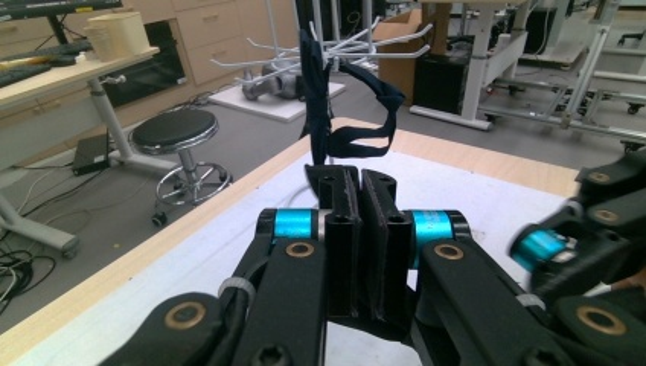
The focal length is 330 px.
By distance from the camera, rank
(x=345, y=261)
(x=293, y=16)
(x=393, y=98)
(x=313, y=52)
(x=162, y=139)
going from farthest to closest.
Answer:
(x=293, y=16)
(x=162, y=139)
(x=393, y=98)
(x=313, y=52)
(x=345, y=261)

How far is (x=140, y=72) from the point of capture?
7.897 ft

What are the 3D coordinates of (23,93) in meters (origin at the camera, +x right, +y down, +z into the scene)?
(-0.959, -0.285, 1.051)

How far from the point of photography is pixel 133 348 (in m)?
0.049

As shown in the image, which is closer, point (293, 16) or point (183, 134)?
point (183, 134)

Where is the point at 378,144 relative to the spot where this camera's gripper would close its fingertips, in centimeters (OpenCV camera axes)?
(4.1, -4.3, 18.8)

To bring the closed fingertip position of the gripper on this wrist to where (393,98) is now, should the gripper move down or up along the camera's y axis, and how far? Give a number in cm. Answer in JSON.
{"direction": "up", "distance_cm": 7.9}

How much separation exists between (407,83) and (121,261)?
6.611 ft

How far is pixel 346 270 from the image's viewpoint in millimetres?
82

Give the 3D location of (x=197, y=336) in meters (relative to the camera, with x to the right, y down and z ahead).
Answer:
(-0.020, 0.024, 0.052)

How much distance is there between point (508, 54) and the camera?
207.1 cm

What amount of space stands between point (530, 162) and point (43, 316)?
68.2cm

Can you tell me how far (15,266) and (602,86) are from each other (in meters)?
3.447

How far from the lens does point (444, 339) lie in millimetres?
72

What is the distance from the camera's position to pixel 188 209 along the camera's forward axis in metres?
1.490

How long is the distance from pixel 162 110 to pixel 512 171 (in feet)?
8.769

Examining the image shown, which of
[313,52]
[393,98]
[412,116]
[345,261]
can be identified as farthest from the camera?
[412,116]

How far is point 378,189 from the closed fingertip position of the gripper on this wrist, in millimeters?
17

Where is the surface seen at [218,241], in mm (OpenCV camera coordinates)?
(-130, 73, 411)

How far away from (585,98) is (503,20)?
1014 mm

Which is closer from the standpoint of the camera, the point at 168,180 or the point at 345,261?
the point at 345,261

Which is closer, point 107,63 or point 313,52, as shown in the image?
point 313,52

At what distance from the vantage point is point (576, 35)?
3.070 meters

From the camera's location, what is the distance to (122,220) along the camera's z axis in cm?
151.0

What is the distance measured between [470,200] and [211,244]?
338 millimetres

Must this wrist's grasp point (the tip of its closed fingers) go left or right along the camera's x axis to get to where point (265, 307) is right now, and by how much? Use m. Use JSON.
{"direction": "left", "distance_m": 0.019}

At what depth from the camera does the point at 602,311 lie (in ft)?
0.177
